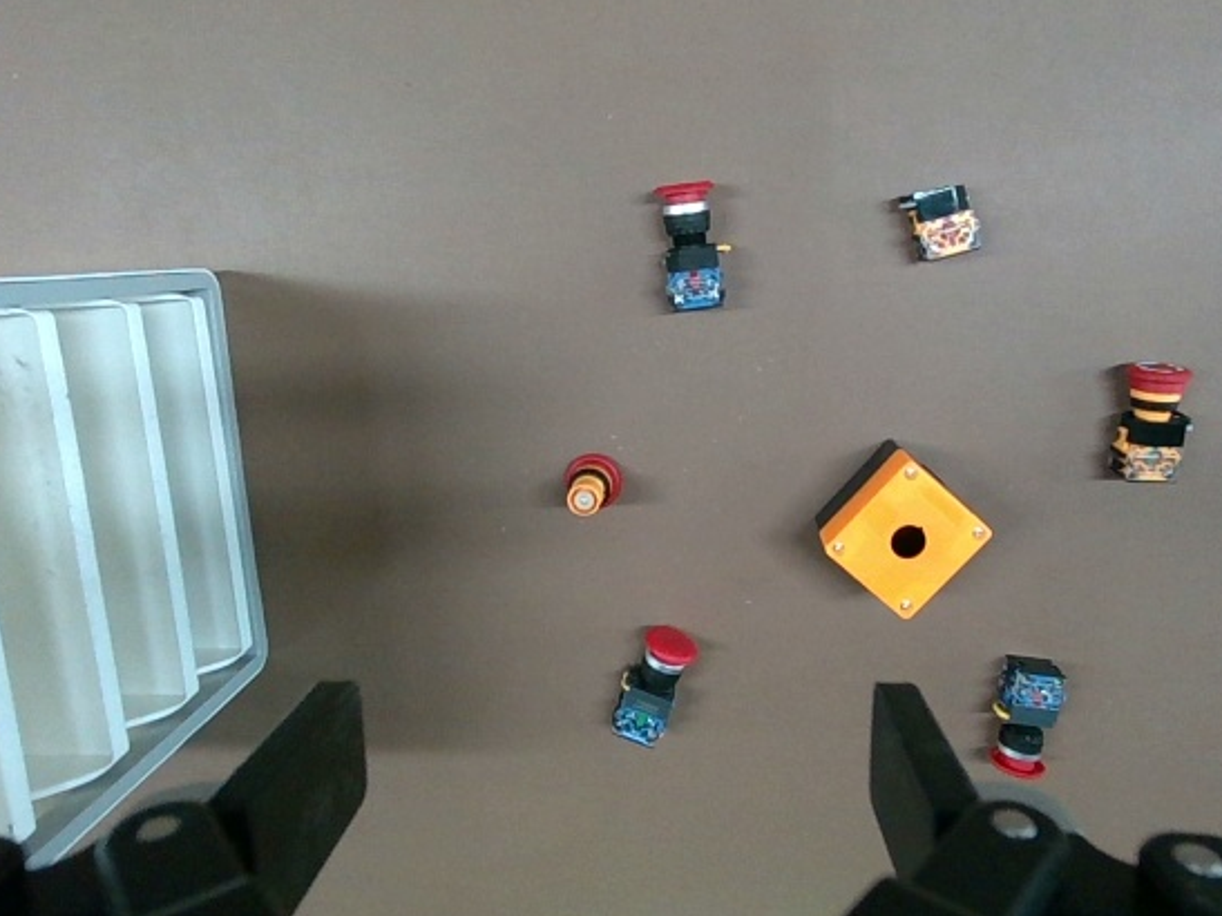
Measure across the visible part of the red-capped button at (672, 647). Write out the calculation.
True size ≈ 3.7 cm
Edges: (652, 627), (690, 665)
Size in the image = sqrt((690 - 652)^2 + (665 - 627)^2) = 54 px
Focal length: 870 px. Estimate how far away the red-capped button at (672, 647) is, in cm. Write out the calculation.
Distance = focal length * true size / size in the image = 870 * 3.7 / 54 = 59.6 cm
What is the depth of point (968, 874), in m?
0.097
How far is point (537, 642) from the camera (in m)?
0.616
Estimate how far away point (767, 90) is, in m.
0.539
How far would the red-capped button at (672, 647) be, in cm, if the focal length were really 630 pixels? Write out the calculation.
Distance = focal length * true size / size in the image = 630 * 3.7 / 54 = 43.2 cm
